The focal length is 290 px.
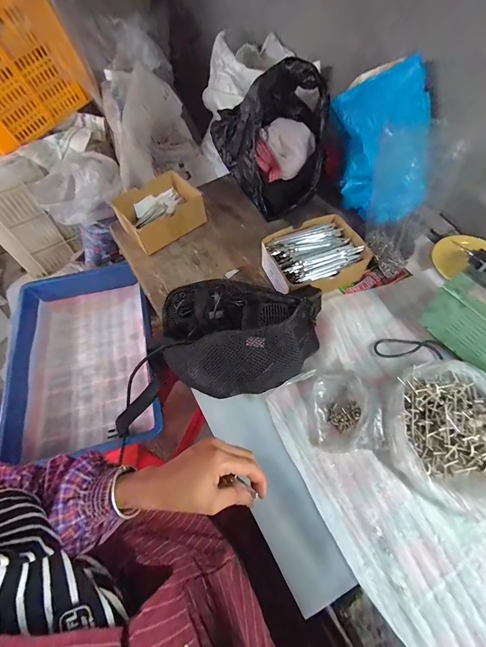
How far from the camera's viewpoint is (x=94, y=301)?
0.759 metres

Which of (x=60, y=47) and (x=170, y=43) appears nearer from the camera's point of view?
(x=60, y=47)

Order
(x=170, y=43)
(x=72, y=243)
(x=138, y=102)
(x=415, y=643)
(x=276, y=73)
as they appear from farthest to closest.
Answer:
(x=72, y=243), (x=170, y=43), (x=138, y=102), (x=276, y=73), (x=415, y=643)

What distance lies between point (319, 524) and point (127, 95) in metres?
0.958

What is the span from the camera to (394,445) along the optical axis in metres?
0.395

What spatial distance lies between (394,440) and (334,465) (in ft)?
0.286

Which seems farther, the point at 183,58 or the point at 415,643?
the point at 183,58

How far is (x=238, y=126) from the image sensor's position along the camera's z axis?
54.0 cm

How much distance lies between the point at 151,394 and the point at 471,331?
513 mm

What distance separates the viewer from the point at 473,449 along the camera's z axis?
39.0 centimetres

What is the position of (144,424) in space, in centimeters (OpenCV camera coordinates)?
(-19.8, 20.3, 59.3)

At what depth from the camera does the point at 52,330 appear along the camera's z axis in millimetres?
683

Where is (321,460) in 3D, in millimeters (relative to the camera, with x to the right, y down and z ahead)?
(110, 191, 410)

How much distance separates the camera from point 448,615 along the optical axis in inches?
12.95

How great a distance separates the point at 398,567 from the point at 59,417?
619 millimetres

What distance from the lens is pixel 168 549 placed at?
1.285 feet

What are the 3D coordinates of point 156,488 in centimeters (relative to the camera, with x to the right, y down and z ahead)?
(-9.1, 17.2, 30.8)

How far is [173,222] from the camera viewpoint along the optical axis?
0.600 m

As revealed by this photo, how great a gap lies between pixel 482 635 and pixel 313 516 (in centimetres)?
19.9

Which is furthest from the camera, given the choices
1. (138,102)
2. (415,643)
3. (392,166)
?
(138,102)

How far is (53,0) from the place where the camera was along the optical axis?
699mm

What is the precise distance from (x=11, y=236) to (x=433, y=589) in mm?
1235

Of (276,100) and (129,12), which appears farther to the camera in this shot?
(129,12)
